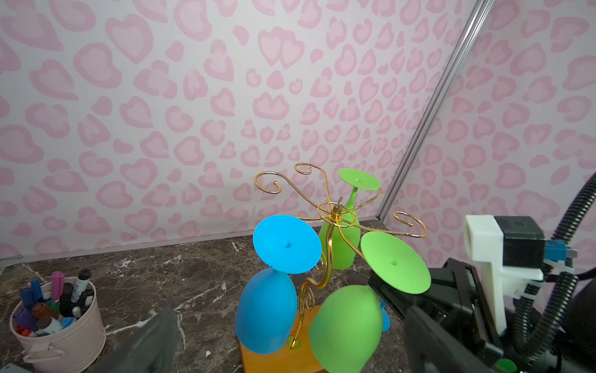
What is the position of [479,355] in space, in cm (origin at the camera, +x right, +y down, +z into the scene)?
(15.2, 13.2, 20.5)

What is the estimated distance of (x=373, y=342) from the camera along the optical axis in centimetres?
28.8

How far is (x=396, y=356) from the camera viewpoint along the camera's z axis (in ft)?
1.78

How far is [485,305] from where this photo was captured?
226 mm

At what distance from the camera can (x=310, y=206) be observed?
86.0 cm

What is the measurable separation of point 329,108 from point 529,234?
57.3 centimetres

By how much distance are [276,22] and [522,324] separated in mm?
604

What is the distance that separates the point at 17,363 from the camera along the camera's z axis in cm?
35.8

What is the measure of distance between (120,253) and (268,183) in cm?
41.7

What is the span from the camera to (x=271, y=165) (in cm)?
69.9

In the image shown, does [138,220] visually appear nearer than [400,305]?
No

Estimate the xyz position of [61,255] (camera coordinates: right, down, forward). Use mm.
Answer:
(-545, 148, 517)

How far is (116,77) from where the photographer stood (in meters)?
0.44

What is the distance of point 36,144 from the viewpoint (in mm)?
428

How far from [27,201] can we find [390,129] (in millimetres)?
992

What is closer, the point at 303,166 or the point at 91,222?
the point at 91,222

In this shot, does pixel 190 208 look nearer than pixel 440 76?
Yes
